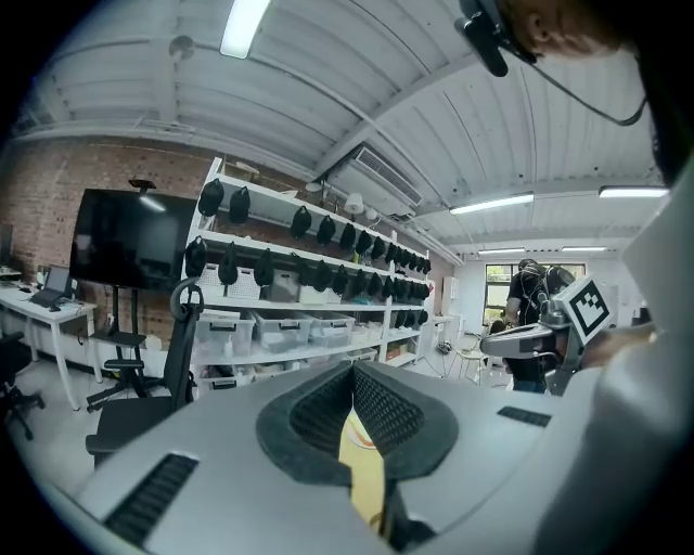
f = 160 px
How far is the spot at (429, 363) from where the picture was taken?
The spot at (429, 363) sits about 8.6 ft away.

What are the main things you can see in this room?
There are white shelves with dark items hanging from them, clear plastic bins, a big black screen, a desk with a laptop, chairs and some people.

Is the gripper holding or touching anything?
Something yellow seems to be between its jaws

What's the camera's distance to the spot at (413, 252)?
Roughly 7.7 ft.

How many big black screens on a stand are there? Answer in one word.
One

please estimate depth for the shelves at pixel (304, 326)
It's roughly 4.3 ft from the lens.

